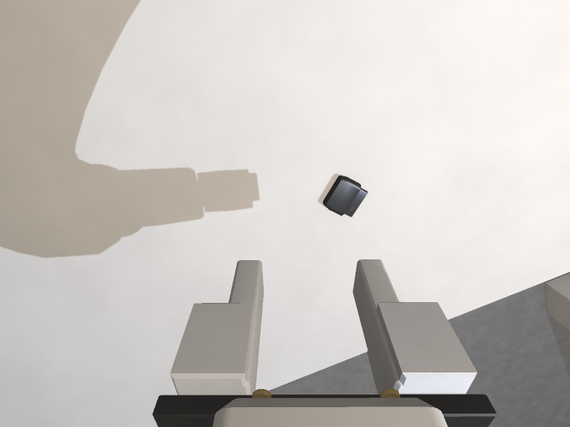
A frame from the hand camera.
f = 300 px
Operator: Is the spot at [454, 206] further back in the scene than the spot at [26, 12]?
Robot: Yep
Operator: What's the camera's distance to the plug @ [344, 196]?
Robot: About 9.2 in.
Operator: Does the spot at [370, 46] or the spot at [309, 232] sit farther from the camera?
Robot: The spot at [309, 232] is the more distant one.
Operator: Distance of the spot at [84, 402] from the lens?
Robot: It's roughly 12.2 in from the lens.
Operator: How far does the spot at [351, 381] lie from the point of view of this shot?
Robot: It's roughly 57.7 in from the lens.
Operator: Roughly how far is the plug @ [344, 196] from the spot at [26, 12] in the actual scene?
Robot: Somewhere around 9.1 in.
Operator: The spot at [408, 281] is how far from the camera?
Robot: Somewhere near 11.3 in.
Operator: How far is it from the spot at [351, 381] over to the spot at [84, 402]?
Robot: About 55.8 in, straight-line.
